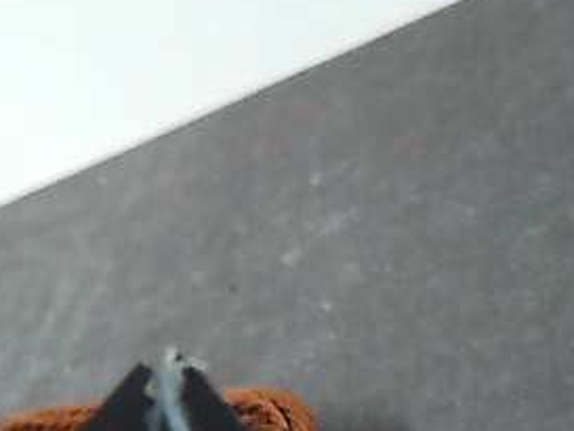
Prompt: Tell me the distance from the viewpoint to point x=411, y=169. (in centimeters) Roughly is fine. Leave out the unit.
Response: 58

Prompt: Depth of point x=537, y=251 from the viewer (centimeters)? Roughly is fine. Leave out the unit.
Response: 48

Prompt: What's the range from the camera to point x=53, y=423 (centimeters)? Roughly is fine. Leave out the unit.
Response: 42

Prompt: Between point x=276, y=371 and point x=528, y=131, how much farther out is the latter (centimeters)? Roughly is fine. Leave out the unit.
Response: 7

